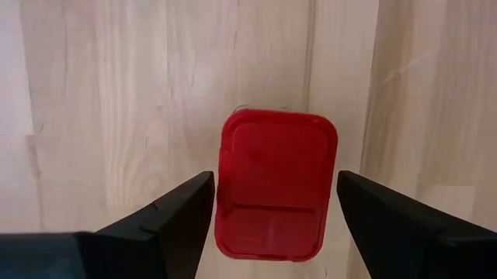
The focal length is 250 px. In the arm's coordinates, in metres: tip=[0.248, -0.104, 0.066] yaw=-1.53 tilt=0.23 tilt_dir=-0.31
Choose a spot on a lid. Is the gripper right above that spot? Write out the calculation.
Lid: at (278, 143)
Where the gripper would land: (273, 185)
Error right in the image: about 0.001 m
Error up in the image: about 0.019 m
Image right, in the arm's axes = (cos(yaw), sin(yaw)) = (cos(-1.53), sin(-1.53)) = (0.041, -0.999)
Image up, in the arm's axes = (-sin(yaw), cos(yaw)) = (0.999, 0.041)
Move = error right * image right + error up * image up = 0.001 * (0.041, -0.999) + 0.019 * (0.999, 0.041) = (0.019, 0.000) m
New position = tip + move = (0.248, -0.104) + (0.019, 0.000) = (0.267, -0.104) m
Length of the move = sqrt(0.019^2 + 0.000^2) = 0.019 m
Lined up (within 0.02 m)? 0.019 < 0.02, so yes
